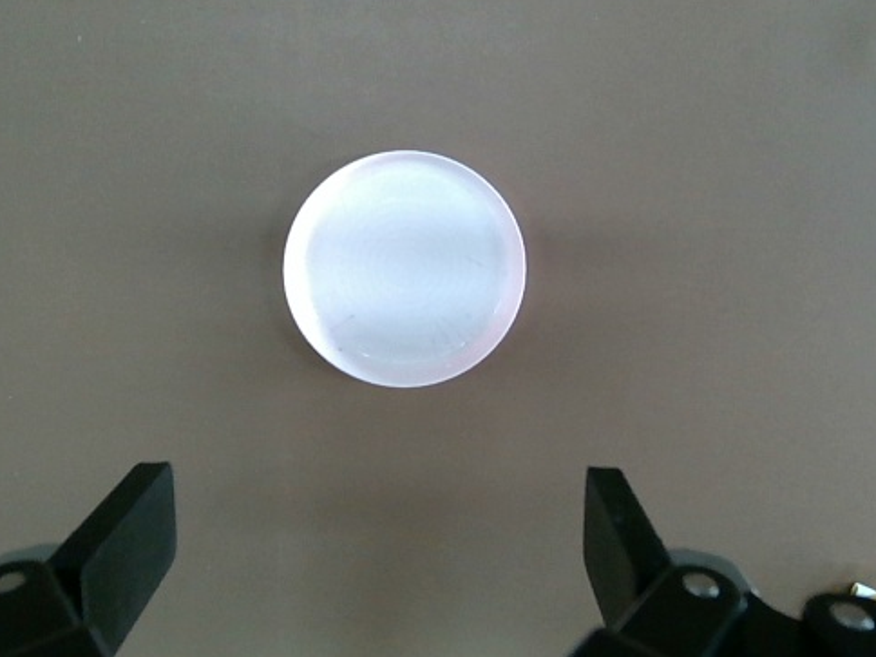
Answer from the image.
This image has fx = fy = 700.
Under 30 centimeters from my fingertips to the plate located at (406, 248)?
No
